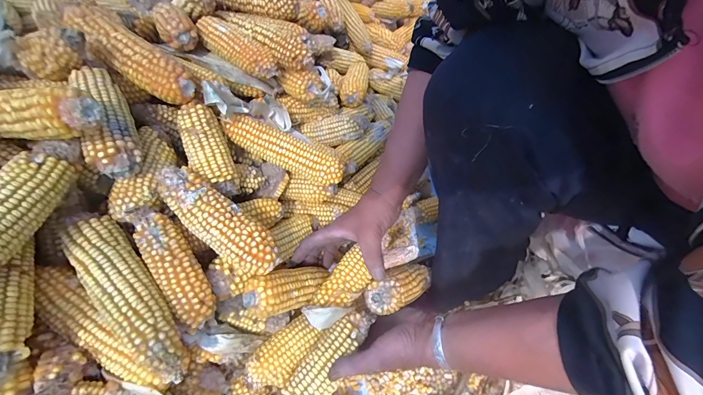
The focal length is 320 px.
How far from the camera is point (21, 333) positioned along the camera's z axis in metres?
0.249

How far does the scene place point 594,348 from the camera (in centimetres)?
22.4

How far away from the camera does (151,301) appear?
29.4 centimetres

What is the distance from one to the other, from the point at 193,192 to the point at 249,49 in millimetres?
209

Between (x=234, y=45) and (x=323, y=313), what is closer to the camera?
(x=323, y=313)

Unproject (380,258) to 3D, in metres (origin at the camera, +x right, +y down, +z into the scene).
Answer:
(0.035, 0.073, 0.380)

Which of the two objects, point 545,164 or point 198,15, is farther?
point 198,15

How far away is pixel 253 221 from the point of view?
1.134 ft

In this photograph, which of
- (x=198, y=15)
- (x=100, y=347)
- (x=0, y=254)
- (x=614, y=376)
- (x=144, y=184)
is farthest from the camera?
(x=198, y=15)

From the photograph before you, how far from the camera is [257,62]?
41.8cm

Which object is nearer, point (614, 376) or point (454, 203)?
point (614, 376)

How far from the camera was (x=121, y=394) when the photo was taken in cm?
29.7

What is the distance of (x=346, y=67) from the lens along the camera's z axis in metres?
0.725

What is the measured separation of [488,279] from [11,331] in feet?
1.756

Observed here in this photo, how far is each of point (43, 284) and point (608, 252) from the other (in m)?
0.731

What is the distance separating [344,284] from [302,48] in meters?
0.314

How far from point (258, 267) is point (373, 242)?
135mm

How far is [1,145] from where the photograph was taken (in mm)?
297

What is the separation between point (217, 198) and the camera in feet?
1.115

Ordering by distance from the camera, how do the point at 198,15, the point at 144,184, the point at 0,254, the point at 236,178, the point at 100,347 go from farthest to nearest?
the point at 198,15 > the point at 236,178 > the point at 144,184 > the point at 100,347 > the point at 0,254

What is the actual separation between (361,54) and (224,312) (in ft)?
2.156

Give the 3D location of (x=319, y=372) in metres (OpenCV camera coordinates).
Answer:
(-0.034, 0.189, 0.344)

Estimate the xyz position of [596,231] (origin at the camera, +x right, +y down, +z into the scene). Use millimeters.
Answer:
(390, 54, 501)
